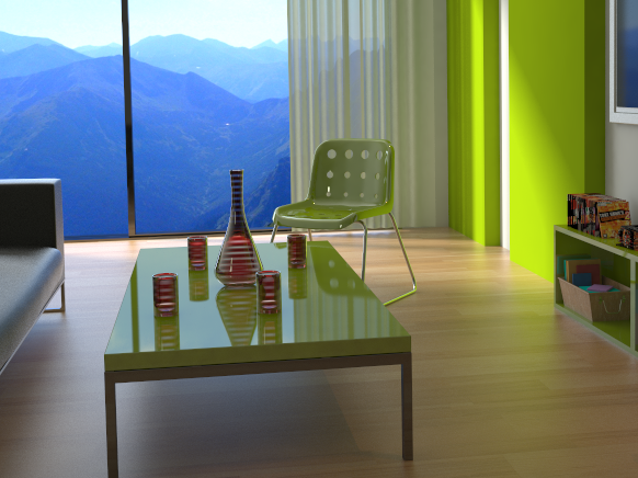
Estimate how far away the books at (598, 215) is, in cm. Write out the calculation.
Opposite edges: (567, 215), (630, 215)
Actual size ~ 27.1 cm
Size in pixels = 630 - 567 = 63 px
Focal length ~ 970 px
Distance from the camera = focal length * actual size / size in pixels = 970 * 27.1 / 63 = 417.3 cm
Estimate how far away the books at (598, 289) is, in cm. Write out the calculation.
Opposite edges: (577, 286), (618, 289)
Actual size ~ 17.9 cm
Size in pixels = sqrt((618 - 577)**2 + (289 - 286)**2) = 41 px
Distance from the camera = focal length * actual size / size in pixels = 970 * 17.9 / 41 = 423.5 cm
